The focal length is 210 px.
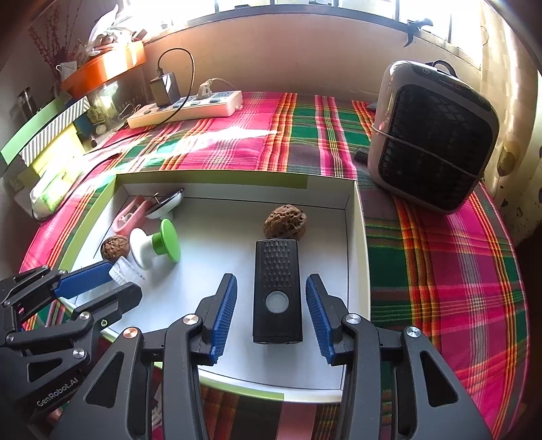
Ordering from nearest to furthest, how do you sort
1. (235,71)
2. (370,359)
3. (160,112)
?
1. (370,359)
2. (160,112)
3. (235,71)

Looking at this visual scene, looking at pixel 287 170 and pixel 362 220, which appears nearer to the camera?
pixel 362 220

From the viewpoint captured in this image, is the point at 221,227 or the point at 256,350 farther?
the point at 221,227

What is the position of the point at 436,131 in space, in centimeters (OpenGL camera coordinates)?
(13.0, 7.5, -11.0)

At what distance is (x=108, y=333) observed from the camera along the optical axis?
10.1cm

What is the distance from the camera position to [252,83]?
16.48 inches

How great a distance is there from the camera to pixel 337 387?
3.70 inches

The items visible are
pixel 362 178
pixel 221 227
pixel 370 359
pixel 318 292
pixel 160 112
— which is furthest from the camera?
pixel 160 112

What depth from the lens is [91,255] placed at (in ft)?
0.503

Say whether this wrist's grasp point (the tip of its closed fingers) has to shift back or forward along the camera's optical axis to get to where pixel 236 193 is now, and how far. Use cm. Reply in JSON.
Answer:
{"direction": "forward", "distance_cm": 4.7}

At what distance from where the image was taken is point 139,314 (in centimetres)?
12.6

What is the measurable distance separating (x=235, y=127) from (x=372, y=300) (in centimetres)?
27.5

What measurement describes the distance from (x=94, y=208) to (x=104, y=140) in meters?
0.358

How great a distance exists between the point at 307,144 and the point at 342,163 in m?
0.051

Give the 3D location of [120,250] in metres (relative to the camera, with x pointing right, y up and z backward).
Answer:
(-0.124, -0.019, -0.140)

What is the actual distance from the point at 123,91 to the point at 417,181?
65.4 cm

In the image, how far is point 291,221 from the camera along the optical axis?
13.8 cm

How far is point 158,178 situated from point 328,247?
166mm

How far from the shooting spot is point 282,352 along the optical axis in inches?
4.38

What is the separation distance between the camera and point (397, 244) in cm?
15.1

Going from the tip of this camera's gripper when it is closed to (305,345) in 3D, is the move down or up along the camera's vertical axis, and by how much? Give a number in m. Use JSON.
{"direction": "down", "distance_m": 0.037}

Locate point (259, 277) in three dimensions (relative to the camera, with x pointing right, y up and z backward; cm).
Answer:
(-0.6, -2.9, -11.9)

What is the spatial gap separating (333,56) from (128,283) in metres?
0.517

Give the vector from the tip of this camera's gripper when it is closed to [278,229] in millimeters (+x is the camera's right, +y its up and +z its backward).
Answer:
(5, 35, -8)

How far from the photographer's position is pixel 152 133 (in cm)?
31.2

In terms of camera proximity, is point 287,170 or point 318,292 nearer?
point 318,292

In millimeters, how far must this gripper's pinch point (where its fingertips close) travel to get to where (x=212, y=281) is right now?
44
